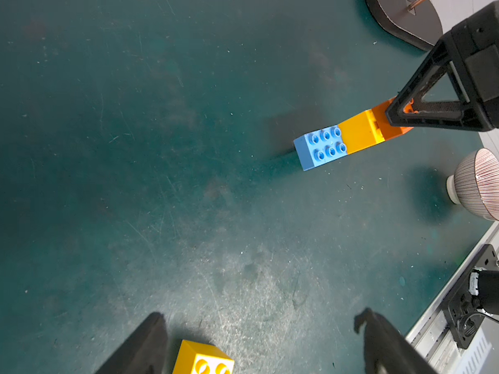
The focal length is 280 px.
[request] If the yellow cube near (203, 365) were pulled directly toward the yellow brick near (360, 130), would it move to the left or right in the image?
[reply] right
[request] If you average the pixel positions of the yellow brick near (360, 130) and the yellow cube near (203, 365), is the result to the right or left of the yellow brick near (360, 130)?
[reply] left
